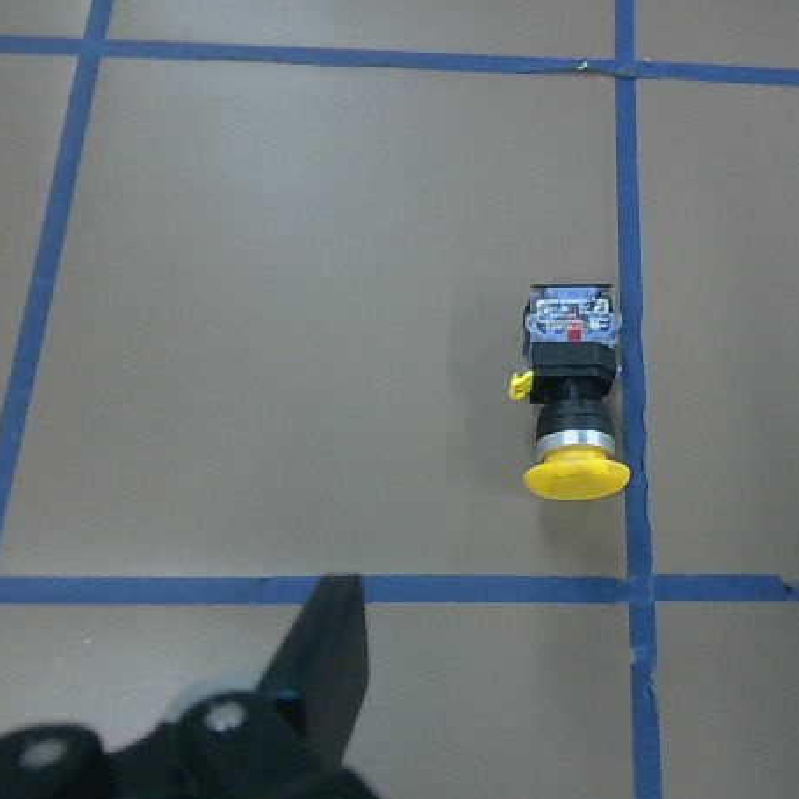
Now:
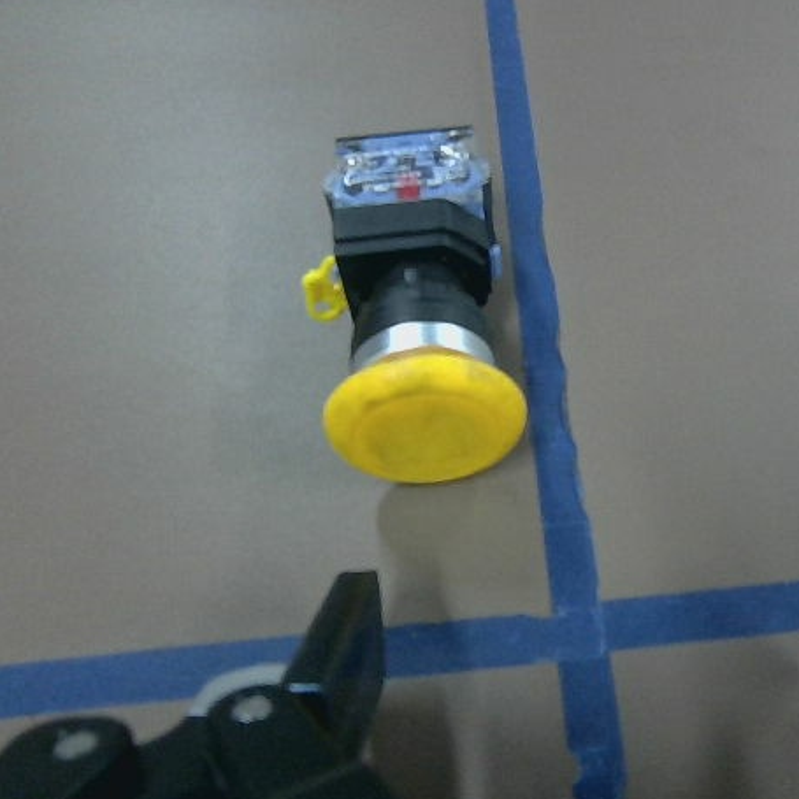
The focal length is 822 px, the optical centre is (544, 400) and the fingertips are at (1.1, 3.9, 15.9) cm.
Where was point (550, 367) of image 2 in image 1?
[638, 432]
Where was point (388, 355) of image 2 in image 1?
[562, 447]
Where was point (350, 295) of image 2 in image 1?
[537, 393]
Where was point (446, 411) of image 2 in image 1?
[591, 481]
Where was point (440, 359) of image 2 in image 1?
[590, 455]
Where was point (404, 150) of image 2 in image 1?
[572, 299]
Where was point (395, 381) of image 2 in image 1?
[570, 469]
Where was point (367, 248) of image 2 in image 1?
[551, 373]
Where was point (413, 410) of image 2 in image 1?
[575, 480]
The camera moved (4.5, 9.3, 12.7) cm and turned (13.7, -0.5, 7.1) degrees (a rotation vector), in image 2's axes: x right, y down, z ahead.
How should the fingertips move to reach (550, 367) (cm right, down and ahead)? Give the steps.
Same point in image 1: (638, 432)
Lens distortion: small
Corrected for the turn = (638, 432) rotated by (-13.7, 0.5, -7.1) degrees = (665, 621)
Disparity in y = 621 − 367 = 254 px
Pixels from centre = 621 − 400 = 221 px
Depth = (focal length × move down − pixels from centre × move ahead) ÷ disparity = (822 × 9.3 − 221 × 12.7) ÷ 254 = (7644.6 − 2806.7) ÷ 254 = 4837.9 ÷ 254 = 19.0 cm
Right of the camera = (x − centre x) × depth ÷ focal length = (550 − 544) × 19.0 ÷ 822 = 0.1 cm
Down from the camera = (y − centre y) × depth ÷ focal length = (367 − 400) × 19.0 ÷ 822 = -0.8 cm
Offset = (right, down, depth) − fingertips = (0.1, -0.8, 19.0) − (1.1, 3.9, 15.9) = (-1.0, -4.7, 3.1) cm
Between the fingers? no
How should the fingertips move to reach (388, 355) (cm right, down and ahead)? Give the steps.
Same point in image 1: (562, 447)
Lens distortion: small
Corrected for the turn = (562, 447) rotated by (-13.7, 0.5, -7.1) degrees = (589, 647)
Disparity in y = 647 − 355 = 292 px
Pixels from centre = 647 − 400 = 247 px
Depth = (focal length × move down − pixels from centre × move ahead) ÷ disparity = (822 × 9.3 − 247 × 12.7) ÷ 292 = (7644.6 − 3136.9) ÷ 292 = 4507.7 ÷ 292 = 15.4 cm
Right of the camera = (x − centre x) × depth ÷ focal length = (388 − 544) × 15.4 ÷ 822 = -2.9 cm
Down from the camera = (y − centre y) × depth ÷ focal length = (355 − 400) × 15.4 ÷ 822 = -0.8 cm
Offset = (right, down, depth) − fingertips = (-2.9, -0.8, 15.4) − (1.1, 3.9, 15.9) = (-4.0, -4.7, -0.5) cm
Between the fingers? no
